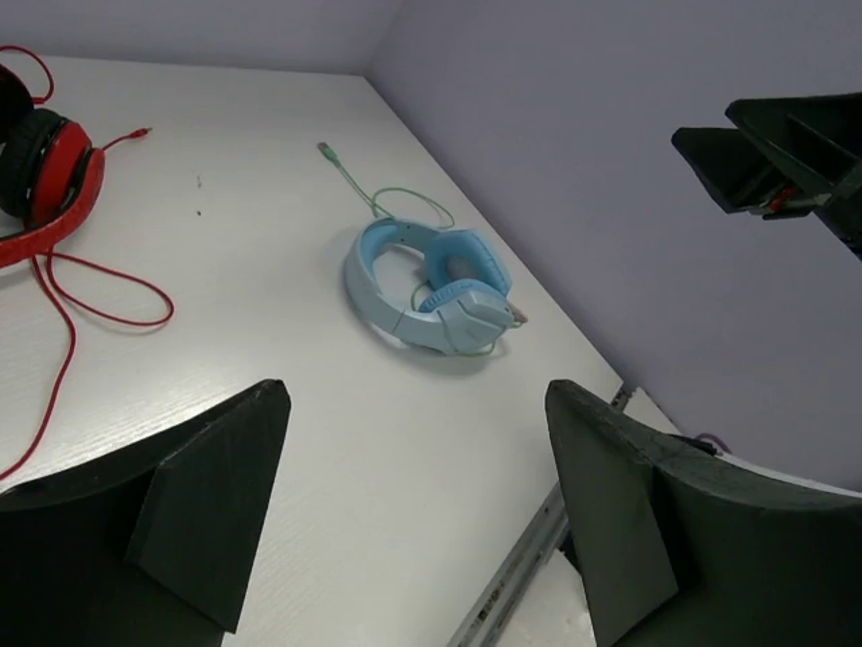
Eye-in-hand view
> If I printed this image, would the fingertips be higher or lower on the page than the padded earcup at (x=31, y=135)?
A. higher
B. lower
B
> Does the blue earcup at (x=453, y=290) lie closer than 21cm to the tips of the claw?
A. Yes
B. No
B
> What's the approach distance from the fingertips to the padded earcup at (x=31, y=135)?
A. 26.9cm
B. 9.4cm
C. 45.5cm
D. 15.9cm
A
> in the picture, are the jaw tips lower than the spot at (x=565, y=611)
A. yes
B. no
B
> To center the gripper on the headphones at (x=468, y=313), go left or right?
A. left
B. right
B
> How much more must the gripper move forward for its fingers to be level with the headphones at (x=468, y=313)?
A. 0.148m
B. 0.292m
B
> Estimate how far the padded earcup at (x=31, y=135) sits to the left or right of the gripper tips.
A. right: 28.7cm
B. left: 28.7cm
B
